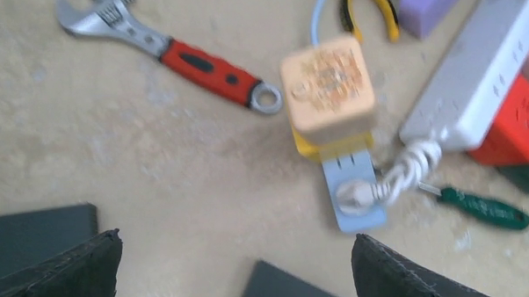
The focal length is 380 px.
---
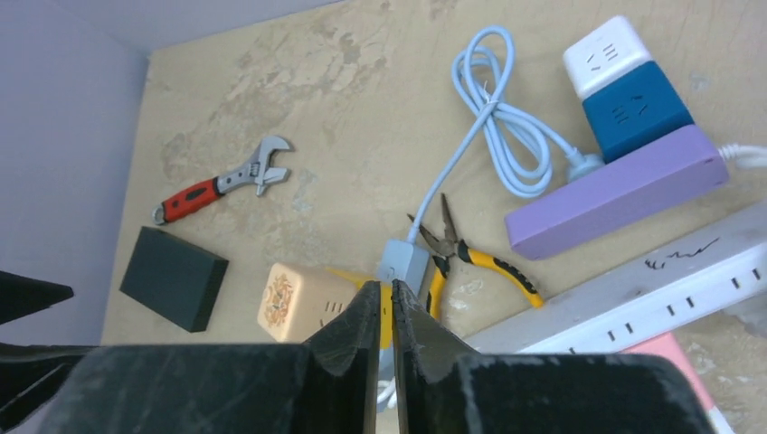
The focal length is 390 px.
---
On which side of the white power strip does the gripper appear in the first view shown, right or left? left
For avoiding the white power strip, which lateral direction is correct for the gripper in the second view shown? left
